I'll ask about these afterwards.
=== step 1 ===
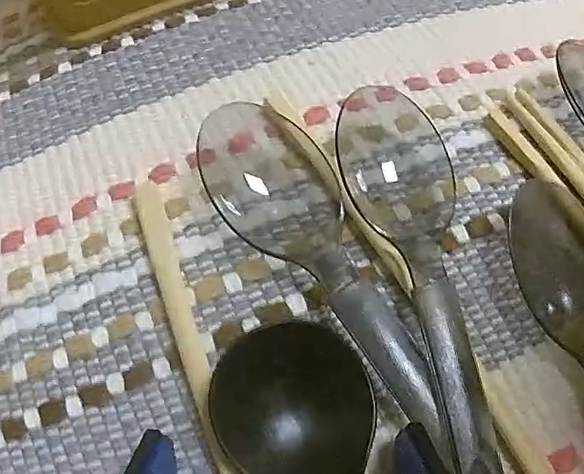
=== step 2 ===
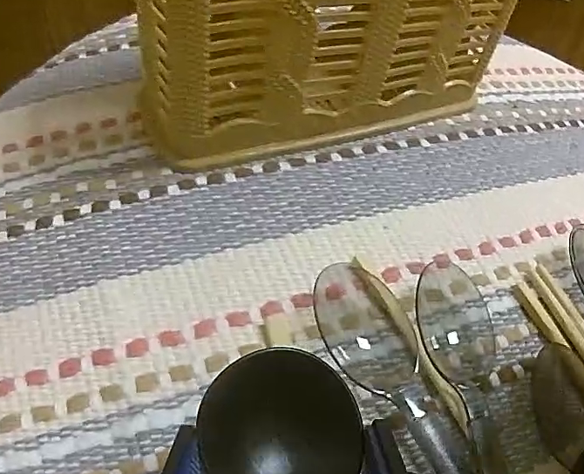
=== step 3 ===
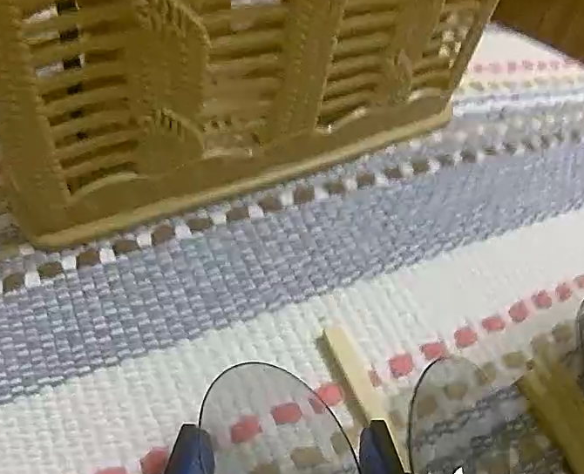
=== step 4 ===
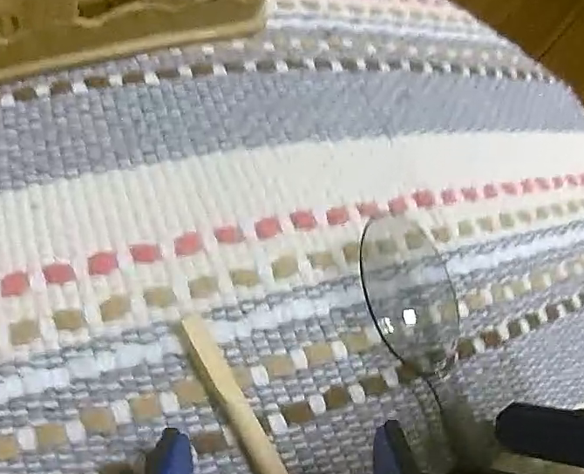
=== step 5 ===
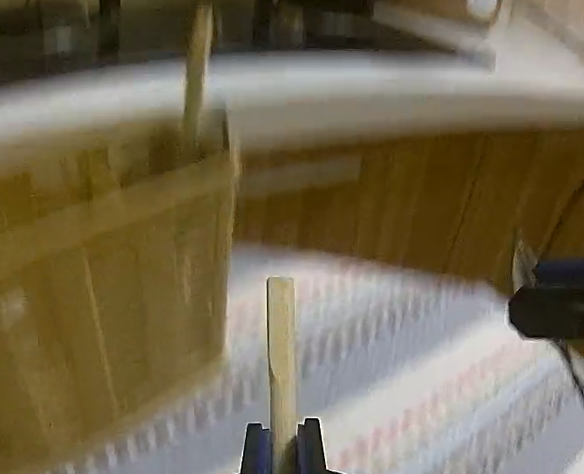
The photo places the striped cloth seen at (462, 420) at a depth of 306 mm.
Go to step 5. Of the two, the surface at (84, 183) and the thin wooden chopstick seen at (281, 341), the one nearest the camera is the thin wooden chopstick seen at (281, 341).
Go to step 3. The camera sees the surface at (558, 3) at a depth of 434 mm.
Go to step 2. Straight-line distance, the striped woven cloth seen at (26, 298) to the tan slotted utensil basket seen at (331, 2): 161 mm.
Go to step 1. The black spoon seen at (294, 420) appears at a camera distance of 111 mm.
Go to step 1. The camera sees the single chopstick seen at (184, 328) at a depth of 133 mm.
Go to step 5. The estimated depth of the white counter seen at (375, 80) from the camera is 517 mm.
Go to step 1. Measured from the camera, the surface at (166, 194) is 155 mm away.
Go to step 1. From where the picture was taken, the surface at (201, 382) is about 125 mm away.
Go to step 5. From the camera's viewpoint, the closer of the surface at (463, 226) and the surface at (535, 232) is the surface at (463, 226).
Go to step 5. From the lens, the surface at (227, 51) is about 531 mm away.
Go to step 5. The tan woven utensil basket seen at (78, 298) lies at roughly 202 mm from the camera.
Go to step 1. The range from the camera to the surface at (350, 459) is 109 mm.
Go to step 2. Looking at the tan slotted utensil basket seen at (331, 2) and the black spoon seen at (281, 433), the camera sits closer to the black spoon.
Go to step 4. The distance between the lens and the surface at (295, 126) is 189 mm.
